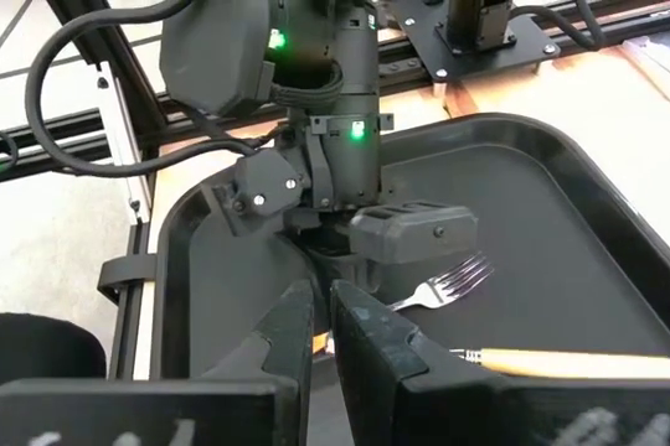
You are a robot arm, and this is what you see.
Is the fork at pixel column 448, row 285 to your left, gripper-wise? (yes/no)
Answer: No.
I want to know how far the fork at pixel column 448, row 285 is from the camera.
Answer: About 29.7 cm.
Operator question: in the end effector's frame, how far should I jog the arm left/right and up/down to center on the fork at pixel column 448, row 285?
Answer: 10.9 cm to the right, 9.1 cm down.
